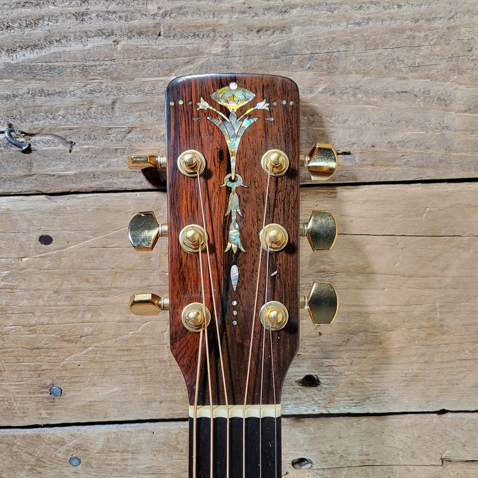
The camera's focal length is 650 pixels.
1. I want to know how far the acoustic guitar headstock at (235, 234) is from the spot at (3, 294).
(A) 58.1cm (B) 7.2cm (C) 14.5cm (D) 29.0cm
C
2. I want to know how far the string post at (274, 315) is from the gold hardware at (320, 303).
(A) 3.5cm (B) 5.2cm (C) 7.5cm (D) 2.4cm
D
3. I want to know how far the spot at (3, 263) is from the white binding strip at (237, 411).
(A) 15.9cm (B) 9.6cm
A
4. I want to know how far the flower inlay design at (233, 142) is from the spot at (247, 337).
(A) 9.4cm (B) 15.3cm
A
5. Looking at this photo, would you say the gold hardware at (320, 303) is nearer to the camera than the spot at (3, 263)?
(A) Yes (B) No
A
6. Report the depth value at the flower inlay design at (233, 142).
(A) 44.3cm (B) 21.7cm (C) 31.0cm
C
